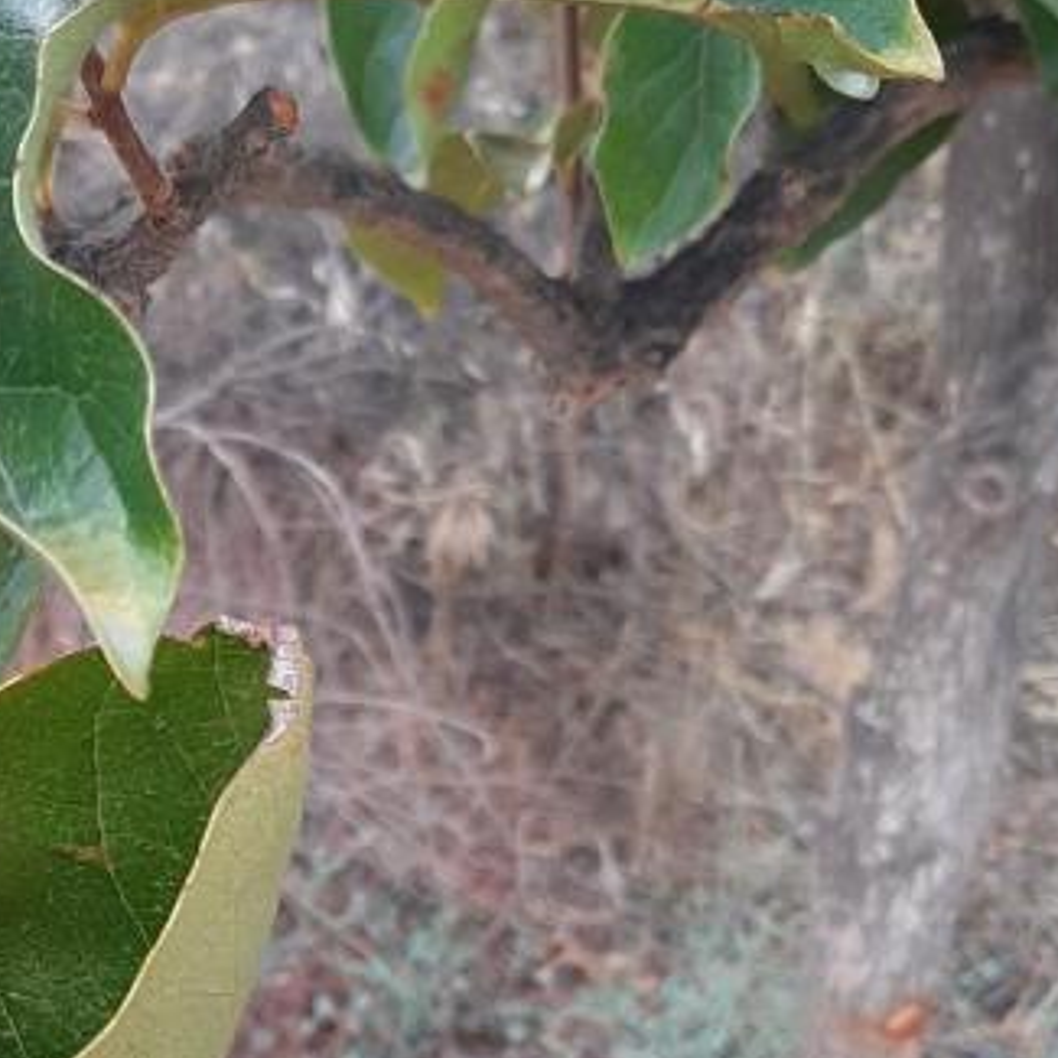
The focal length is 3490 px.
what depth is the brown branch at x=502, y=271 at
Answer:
81.5cm
